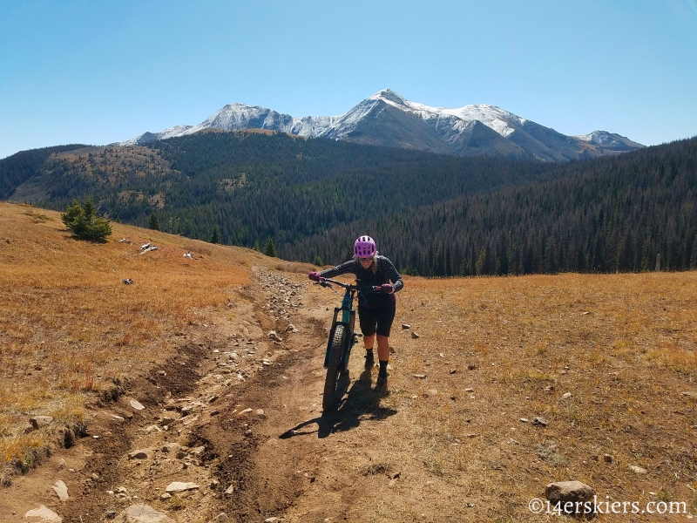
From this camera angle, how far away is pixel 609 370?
28.9 ft

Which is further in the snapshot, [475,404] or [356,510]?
[475,404]

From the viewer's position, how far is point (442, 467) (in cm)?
565

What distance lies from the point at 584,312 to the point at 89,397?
16177 mm

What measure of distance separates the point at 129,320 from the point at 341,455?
11.2 m

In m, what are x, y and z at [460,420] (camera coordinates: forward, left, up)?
(7.25, -2.26, -3.21)

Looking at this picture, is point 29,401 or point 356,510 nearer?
point 356,510

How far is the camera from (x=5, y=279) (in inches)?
692

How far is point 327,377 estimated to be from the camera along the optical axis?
7754 millimetres

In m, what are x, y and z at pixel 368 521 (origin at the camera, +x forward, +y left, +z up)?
(4.45, -0.25, -3.22)

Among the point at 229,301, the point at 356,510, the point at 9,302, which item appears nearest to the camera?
the point at 356,510

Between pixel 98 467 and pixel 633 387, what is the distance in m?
10.5

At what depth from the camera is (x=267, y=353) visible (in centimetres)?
1291

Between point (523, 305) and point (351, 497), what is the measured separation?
1393 centimetres

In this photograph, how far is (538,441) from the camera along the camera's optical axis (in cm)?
638

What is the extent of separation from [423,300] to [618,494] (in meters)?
15.3

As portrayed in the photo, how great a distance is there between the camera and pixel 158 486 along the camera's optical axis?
5.70 meters

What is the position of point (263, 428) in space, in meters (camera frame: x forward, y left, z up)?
(7.14, 1.69, -3.31)

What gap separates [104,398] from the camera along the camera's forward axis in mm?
8039

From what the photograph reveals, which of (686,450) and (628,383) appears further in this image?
(628,383)

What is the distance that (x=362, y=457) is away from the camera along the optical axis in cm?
596

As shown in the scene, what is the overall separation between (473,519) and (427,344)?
829 cm

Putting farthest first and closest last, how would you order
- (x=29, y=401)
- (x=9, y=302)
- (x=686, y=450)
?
(x=9, y=302), (x=29, y=401), (x=686, y=450)
